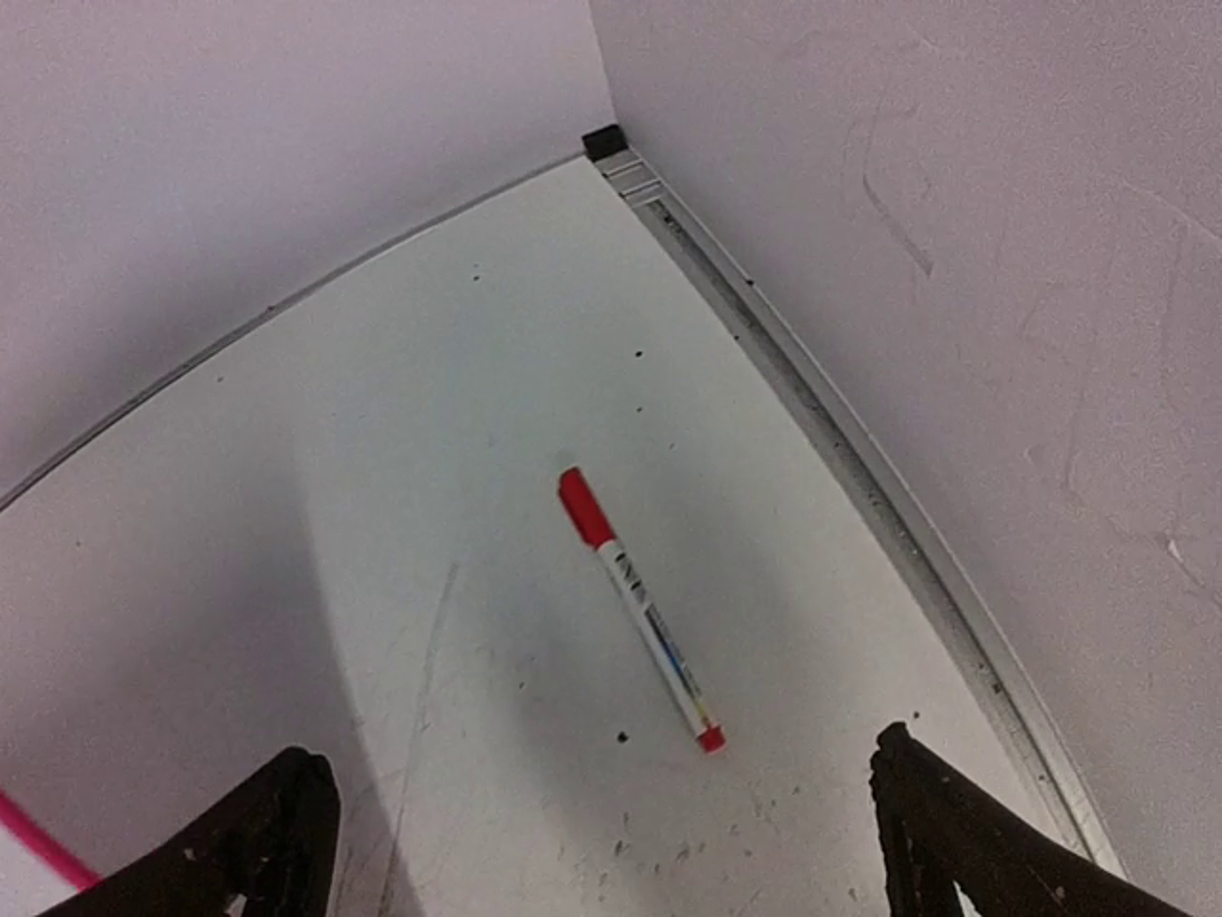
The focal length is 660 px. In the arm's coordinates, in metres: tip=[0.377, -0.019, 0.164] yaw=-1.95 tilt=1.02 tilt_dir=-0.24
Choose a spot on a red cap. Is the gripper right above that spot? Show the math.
Red cap: pixel (579, 501)
Going straight down, the gripper lands at: (697, 803)
Gap right in the picture ~ -0.046 m
Gap up in the picture ~ 0.136 m
Picture right, in the arm's axes = (cos(yaw), sin(yaw)) = (cos(-1.95), sin(-1.95)) = (-0.370, -0.929)
Picture up, in the arm's axes = (-sin(yaw), cos(yaw)) = (0.929, -0.370)
Move = gap right * picture right + gap up * picture up = -0.046 * (-0.370, -0.929) + 0.136 * (0.929, -0.370) = (0.143, -0.008) m
Target = tip + move = (0.377, -0.019) + (0.143, -0.008) = (0.520, -0.027) m
Length of the move = sqrt(0.143**2 + (-0.008)**2) = 0.143 m
Lined up (within 0.02 m)? 0.143 >= 0.02, so no
